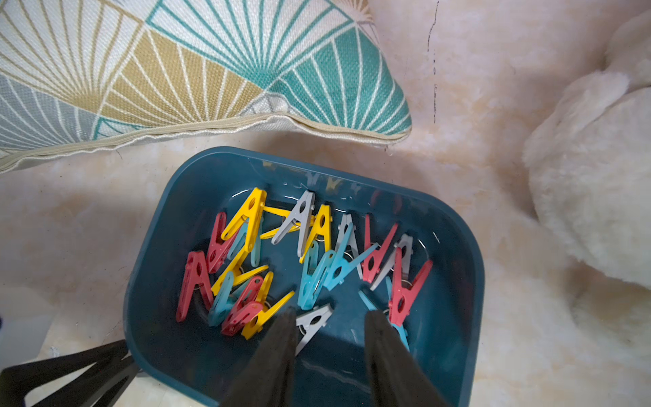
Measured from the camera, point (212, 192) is 0.23 m away.
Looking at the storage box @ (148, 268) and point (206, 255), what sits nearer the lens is the storage box @ (148, 268).
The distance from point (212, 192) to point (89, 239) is 0.17 m.
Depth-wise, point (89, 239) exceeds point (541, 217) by 0.10 m.
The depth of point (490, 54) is 0.25 m.
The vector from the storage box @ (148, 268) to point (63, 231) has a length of 0.19 m.
